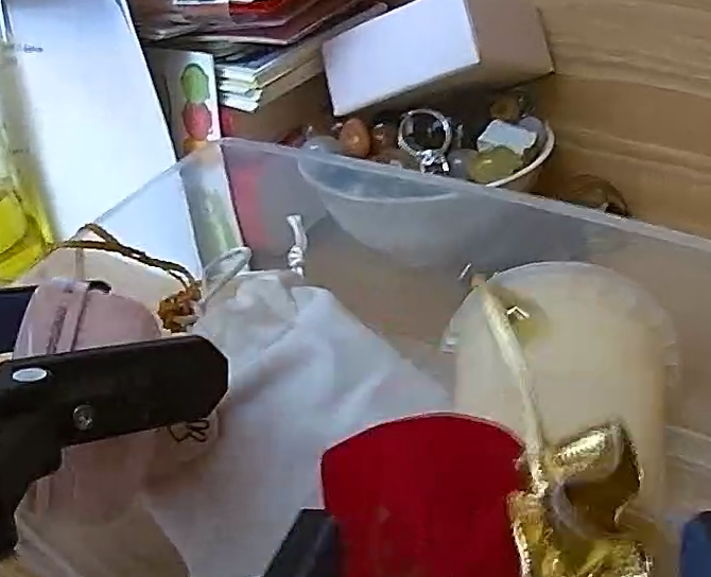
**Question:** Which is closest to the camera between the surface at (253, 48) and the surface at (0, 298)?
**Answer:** The surface at (0, 298).

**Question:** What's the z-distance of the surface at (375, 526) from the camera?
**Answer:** 130 mm.

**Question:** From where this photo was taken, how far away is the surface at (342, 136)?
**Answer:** 269 mm.

